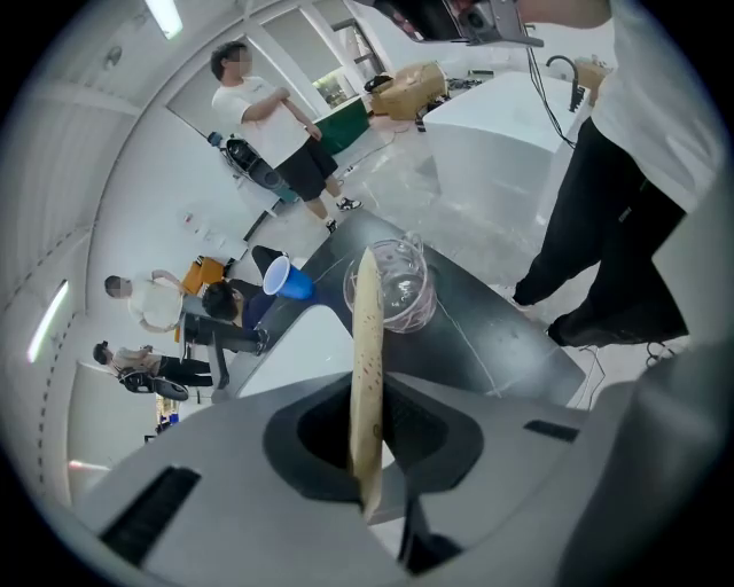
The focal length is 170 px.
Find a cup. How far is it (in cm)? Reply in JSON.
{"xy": [283, 280], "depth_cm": 26.6}
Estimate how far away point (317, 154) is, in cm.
109.5
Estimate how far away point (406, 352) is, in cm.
20.9
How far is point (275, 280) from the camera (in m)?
0.29
